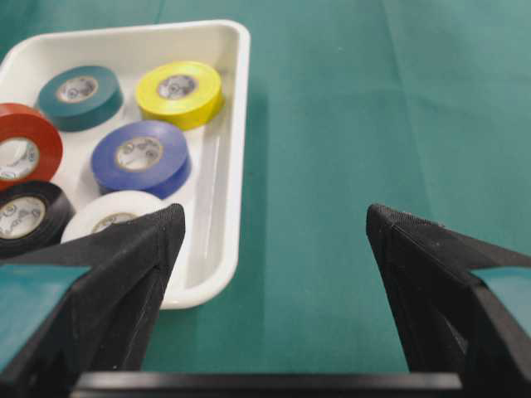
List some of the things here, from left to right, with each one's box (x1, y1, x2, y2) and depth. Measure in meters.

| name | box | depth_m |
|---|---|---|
| white plastic tray | [0, 21, 250, 308] | 0.356 |
| black tape roll | [0, 181, 74, 259] | 0.377 |
| red tape roll | [0, 104, 63, 189] | 0.394 |
| blue tape roll | [38, 66, 123, 131] | 0.478 |
| white tape roll | [61, 191, 164, 243] | 0.367 |
| blue tape roll | [91, 121, 191, 198] | 0.424 |
| yellow tape roll | [136, 61, 223, 129] | 0.453 |

